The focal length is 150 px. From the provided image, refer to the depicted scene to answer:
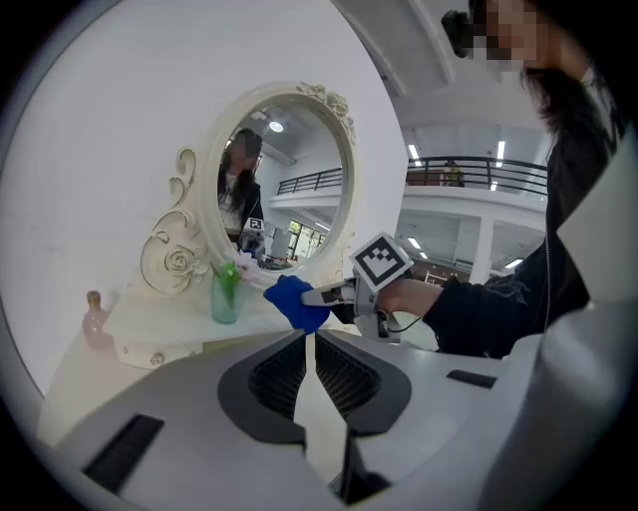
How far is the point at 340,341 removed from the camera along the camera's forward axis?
0.280 ft

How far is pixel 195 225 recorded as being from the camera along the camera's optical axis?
10.38 inches

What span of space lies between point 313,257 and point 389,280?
0.381 meters

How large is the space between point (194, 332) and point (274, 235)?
1.052 ft

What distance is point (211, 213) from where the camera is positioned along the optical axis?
27.6cm

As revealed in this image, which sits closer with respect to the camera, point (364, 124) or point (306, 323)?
point (306, 323)

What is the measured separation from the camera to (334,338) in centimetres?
9.0

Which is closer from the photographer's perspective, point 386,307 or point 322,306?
point 386,307

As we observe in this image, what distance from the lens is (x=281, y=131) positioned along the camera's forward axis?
37.0 cm

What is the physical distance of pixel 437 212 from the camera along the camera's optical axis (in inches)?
89.99

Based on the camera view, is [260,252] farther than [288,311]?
Yes

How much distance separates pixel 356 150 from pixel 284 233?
0.442m

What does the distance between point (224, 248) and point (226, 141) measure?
238 mm

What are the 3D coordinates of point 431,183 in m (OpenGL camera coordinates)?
(2.385, 1.480, -2.516)

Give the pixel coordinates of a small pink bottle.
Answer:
(94,318)

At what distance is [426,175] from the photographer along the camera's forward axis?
2517 mm

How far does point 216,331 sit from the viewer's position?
23.9 centimetres

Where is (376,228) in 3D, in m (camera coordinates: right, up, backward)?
(0.326, 0.142, -0.782)
